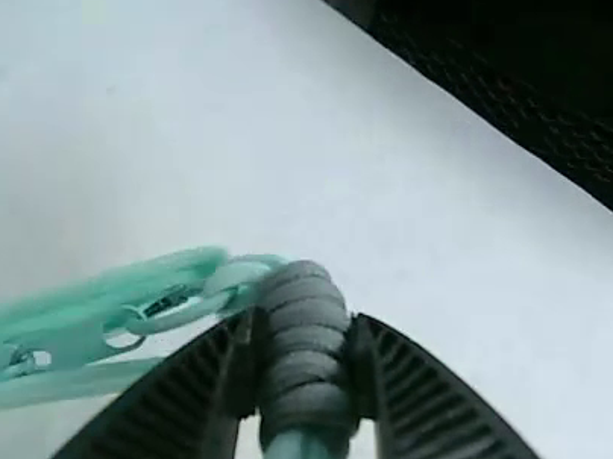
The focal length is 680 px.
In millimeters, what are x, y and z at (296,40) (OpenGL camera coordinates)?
(-7, 127, -458)

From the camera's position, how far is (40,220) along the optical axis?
36.7cm

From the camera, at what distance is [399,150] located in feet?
1.439

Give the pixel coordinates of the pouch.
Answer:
(23, 340)

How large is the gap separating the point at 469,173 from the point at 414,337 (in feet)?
0.401

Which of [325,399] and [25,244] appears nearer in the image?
[325,399]

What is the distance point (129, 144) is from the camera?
398mm

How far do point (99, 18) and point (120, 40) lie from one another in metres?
0.020

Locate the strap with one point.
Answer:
(302, 355)

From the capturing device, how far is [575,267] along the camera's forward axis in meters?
0.430

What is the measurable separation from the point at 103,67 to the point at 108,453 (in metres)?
0.359

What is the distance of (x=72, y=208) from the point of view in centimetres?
37.3

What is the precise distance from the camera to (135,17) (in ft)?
1.434

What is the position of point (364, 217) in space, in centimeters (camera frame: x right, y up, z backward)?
(3.5, 0.7, -41.1)

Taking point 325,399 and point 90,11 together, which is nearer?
point 325,399

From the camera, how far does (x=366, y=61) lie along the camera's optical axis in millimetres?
464

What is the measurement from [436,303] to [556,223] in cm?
10.9

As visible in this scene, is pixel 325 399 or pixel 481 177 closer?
pixel 325 399

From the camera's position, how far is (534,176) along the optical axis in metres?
0.454
